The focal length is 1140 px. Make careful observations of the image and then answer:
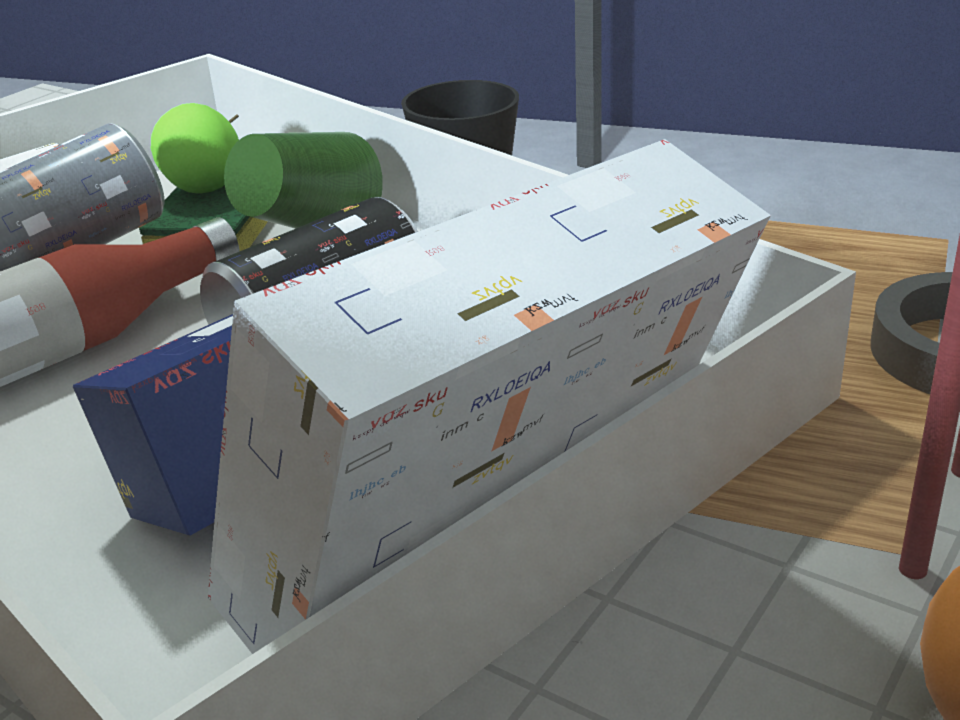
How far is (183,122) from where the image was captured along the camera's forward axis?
77.2 cm

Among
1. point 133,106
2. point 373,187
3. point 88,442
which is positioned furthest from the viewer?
point 133,106

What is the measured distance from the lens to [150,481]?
498mm

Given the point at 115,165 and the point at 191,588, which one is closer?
the point at 191,588

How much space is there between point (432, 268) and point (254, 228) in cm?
44.6

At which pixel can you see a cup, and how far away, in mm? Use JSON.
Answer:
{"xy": [300, 175], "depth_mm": 715}

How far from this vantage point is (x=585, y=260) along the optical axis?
1.305 feet

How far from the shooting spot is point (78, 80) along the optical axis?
3.809 m

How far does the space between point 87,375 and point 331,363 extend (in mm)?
372

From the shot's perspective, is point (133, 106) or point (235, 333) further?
point (133, 106)

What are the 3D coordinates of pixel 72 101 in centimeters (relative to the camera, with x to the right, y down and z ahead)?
(-31.3, -19.9, 87.3)

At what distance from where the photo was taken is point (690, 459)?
513 mm

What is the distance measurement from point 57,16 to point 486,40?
58.98 inches

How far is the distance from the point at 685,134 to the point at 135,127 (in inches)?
94.00

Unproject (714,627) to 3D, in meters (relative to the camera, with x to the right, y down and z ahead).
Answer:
(0.096, 0.110, 0.467)

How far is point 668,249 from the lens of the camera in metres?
0.414

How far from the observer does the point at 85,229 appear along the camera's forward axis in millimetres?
688

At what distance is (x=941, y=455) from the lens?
1.475 feet
